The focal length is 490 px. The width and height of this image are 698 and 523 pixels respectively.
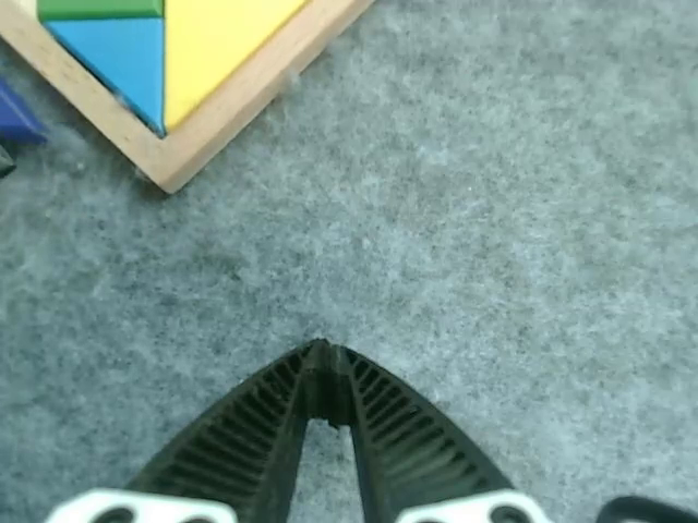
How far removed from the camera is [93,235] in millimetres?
136

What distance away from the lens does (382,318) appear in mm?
138

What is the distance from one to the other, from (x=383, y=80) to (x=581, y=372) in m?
0.102

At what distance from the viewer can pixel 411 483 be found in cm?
8.3

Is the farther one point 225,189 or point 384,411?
point 225,189

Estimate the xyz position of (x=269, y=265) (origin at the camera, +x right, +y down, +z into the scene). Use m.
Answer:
(-0.026, 0.001, 0.138)

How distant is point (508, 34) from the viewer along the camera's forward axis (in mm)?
151

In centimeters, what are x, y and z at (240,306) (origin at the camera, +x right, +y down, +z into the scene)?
(-3.4, 1.2, 13.6)

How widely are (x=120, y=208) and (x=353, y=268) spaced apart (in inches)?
2.65

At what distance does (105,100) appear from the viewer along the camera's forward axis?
0.438ft

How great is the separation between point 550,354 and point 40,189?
15.0cm

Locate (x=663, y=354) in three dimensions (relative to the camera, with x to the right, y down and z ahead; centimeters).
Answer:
(8.5, 2.6, 14.0)

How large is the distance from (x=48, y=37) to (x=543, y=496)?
184 mm

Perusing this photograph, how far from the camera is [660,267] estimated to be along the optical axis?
5.66 inches

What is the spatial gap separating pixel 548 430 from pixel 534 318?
31 millimetres

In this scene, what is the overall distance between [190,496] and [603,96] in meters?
0.152

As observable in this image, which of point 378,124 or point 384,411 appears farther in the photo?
point 378,124

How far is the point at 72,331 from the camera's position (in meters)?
0.133

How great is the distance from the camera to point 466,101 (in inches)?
5.82

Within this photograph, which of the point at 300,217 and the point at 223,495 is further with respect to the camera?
the point at 300,217

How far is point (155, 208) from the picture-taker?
0.454 ft
